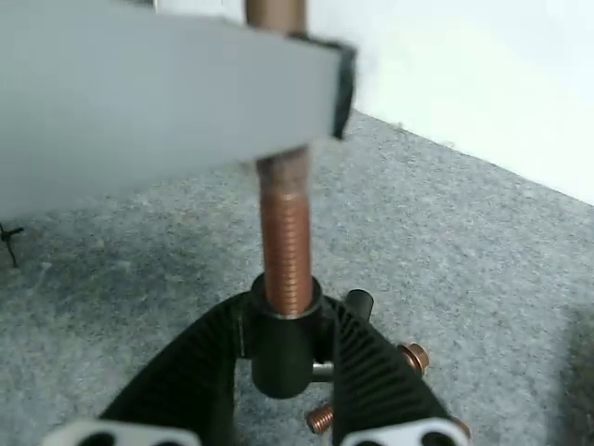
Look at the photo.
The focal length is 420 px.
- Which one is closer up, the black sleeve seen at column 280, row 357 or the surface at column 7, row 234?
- The black sleeve seen at column 280, row 357.
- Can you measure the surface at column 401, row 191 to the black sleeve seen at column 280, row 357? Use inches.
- 11.6 in.
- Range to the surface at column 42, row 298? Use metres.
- 0.248 m.
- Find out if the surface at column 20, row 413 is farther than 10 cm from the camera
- Yes.
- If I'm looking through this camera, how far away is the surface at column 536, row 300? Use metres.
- 0.293 m.
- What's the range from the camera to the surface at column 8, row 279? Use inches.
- 10.1 in.
